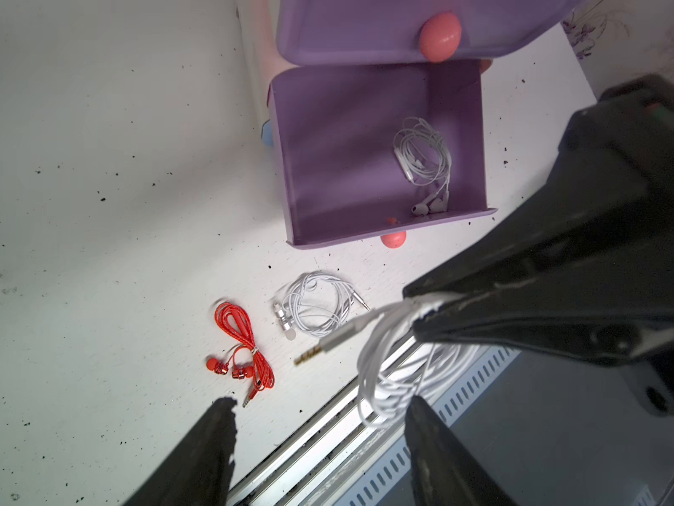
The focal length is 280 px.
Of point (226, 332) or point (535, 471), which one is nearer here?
point (226, 332)

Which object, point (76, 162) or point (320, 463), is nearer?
point (76, 162)

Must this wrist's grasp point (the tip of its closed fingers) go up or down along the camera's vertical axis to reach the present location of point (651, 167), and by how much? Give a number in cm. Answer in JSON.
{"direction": "up", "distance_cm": 7.3}

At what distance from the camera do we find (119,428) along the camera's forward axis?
27.8 cm

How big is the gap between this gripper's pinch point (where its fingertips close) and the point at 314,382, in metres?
0.266

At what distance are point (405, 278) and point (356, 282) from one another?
7.0cm

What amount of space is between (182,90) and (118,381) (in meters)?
0.298

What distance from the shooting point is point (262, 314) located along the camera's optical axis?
1.067ft

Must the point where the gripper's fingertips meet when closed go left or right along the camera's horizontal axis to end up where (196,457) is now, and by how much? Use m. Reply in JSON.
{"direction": "left", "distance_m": 0.029}

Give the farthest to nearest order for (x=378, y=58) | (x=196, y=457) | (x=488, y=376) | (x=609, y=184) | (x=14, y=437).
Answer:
(x=488, y=376) > (x=14, y=437) > (x=378, y=58) > (x=609, y=184) > (x=196, y=457)

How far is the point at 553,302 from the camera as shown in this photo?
0.090 meters

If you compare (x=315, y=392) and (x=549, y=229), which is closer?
(x=549, y=229)

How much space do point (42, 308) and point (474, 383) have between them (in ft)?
1.694

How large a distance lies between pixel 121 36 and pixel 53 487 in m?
0.431

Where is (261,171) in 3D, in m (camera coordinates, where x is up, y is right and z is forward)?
(0.089, -0.089, 0.328)

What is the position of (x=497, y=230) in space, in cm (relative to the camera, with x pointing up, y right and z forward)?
(0.8, 5.9, 10.8)

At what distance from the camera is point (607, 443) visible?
1.622 feet

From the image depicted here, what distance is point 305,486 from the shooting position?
0.339 m

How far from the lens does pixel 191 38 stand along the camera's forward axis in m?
0.307

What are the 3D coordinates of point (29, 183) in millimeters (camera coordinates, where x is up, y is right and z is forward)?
(64, -301, 258)

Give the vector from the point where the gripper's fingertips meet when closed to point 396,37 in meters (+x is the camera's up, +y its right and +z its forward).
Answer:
(0.172, 0.041, 0.078)

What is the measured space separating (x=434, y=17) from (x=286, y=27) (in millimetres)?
85

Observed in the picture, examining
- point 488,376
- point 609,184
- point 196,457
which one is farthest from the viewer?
point 488,376

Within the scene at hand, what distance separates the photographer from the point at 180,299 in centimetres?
29.8

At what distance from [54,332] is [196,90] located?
0.903ft

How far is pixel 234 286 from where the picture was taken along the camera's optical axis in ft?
1.035

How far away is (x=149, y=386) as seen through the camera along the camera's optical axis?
0.944ft
